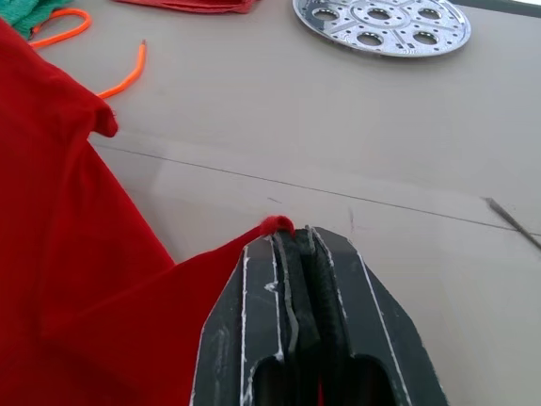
Where in the image do you see any t-shirt, and how far from the camera (in cm)? column 275, row 227, 10 cm
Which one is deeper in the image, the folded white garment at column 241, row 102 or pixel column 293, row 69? This image doesn't seem to have a folded white garment in it.
